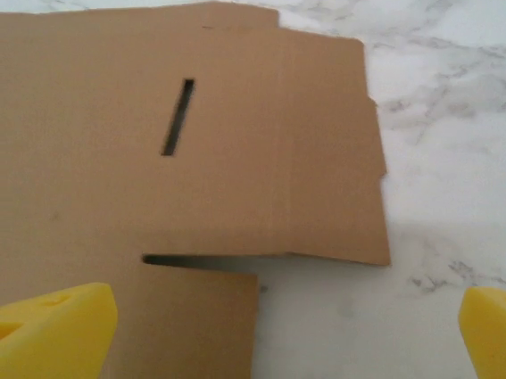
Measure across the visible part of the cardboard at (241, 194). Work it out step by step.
True size ≈ 17.8 cm
Opposite edges: (5, 194), (379, 194)
Apparent size = 379 - 5 = 374 px
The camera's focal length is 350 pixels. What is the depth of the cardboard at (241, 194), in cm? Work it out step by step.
Distance = focal length * true size / apparent size = 350 * 17.8 / 374 = 16.7 cm
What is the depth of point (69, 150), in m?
0.179
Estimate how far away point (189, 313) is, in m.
0.134
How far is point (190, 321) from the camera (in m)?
0.133
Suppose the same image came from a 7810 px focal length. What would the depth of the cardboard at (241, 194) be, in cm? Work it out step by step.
Distance = focal length * true size / apparent size = 7810 * 17.8 / 374 = 371.7 cm
